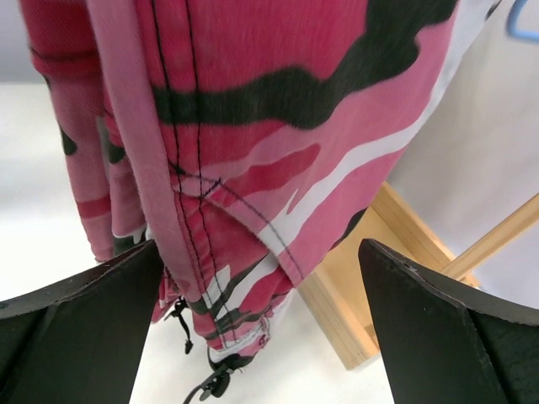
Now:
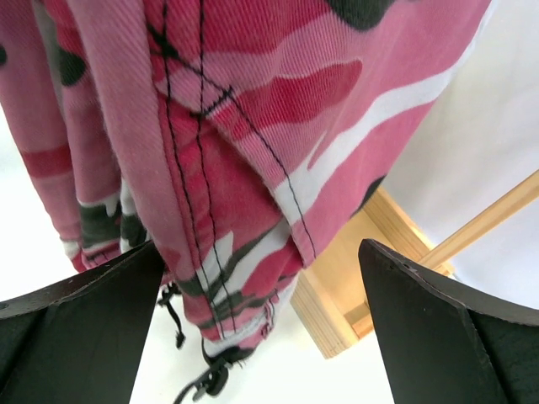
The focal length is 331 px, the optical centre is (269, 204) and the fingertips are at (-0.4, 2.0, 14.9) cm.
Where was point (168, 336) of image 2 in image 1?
[179, 343]
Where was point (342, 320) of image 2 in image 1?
[361, 330]
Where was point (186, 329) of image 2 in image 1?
[194, 337]
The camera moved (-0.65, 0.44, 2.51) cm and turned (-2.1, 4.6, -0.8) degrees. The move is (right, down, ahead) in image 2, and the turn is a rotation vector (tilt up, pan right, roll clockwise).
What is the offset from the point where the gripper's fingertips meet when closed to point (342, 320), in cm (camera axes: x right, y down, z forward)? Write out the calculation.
Match in image 1: (361, 330)
Lens distortion: small, but the parallax is too slight for a reliable depth
Depth ≈ 35.0 cm
Right of the camera = (x - centre x) · depth / focal length = (342 - 269) · 35.0 / 331 = 7.7 cm
Down from the camera = (y - centre y) · depth / focal length = (320 - 204) · 35.0 / 331 = 12.3 cm
From the fingertips = (right, down, depth) - fingertips = (7.7, 12.3, 35.0) - (-0.4, 2.0, 14.9) = (8.1, 10.3, 20.1) cm
Is that point where the fingertips would close? no
